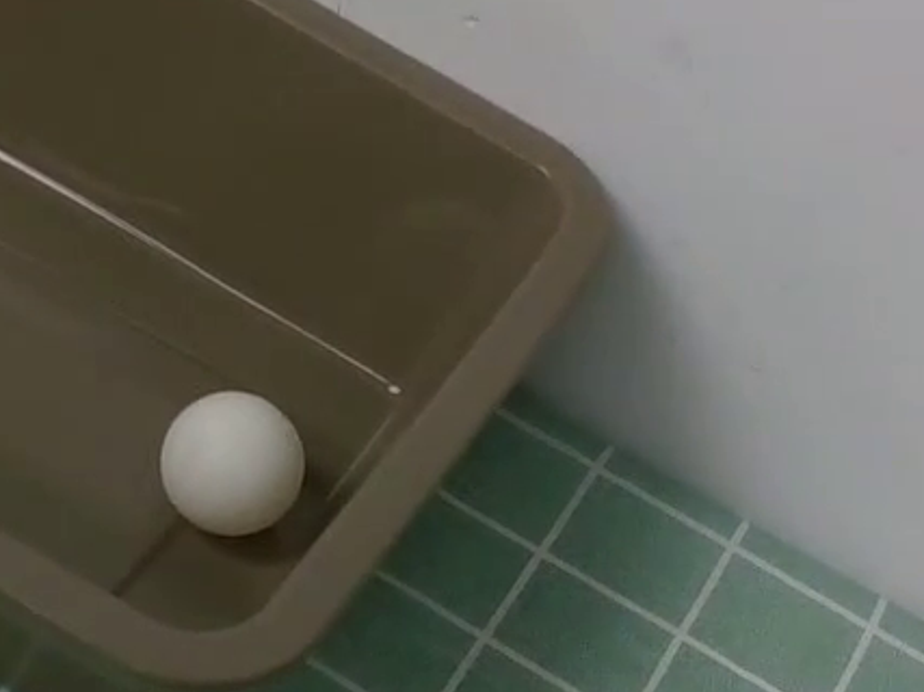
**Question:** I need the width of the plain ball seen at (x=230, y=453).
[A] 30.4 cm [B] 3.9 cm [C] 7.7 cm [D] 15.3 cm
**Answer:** B

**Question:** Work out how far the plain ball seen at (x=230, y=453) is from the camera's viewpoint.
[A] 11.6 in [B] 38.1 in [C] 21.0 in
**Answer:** C

